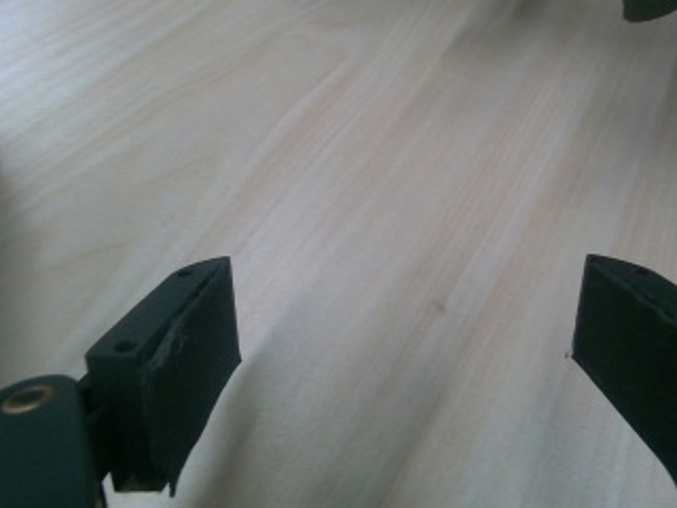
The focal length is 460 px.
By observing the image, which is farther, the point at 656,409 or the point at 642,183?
the point at 642,183

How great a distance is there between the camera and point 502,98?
187 mm

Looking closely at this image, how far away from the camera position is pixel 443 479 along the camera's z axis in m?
0.117

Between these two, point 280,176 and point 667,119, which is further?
point 667,119

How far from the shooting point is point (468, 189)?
0.531ft

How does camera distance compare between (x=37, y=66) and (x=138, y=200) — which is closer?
(x=138, y=200)

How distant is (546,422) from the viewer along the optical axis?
12.6 centimetres

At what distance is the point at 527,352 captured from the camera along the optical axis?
0.444ft

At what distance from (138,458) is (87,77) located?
5.90 inches

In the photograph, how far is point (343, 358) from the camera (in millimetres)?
129

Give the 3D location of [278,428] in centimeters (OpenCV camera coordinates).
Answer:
(-1.5, 4.5, 11.9)

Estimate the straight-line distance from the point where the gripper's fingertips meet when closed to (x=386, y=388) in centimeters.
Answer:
3.2

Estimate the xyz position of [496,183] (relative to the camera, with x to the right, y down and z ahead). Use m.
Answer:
(0.058, -0.026, 0.165)

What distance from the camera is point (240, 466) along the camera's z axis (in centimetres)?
11.4

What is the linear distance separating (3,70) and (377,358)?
0.527ft

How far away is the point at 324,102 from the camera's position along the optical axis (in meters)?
0.174

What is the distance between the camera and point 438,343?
0.134 meters

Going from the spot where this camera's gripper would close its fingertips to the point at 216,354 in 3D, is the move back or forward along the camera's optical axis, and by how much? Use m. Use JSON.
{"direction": "back", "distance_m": 0.024}

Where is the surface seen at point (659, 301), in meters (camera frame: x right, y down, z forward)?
(0.047, 0.007, 0.064)

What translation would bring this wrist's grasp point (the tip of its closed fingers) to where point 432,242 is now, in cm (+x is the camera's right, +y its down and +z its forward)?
(1.6, -1.1, 3.7)

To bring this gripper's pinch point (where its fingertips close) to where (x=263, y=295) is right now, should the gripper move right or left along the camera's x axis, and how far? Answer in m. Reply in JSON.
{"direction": "left", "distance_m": 0.037}

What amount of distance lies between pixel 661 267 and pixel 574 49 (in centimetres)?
11.5

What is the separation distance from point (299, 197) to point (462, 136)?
0.069 meters

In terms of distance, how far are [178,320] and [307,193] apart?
8.6 centimetres

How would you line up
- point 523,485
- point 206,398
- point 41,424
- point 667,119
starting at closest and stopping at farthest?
point 41,424 → point 206,398 → point 523,485 → point 667,119

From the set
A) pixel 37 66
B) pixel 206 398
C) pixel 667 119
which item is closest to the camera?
pixel 206 398

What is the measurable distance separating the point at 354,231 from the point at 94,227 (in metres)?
0.078
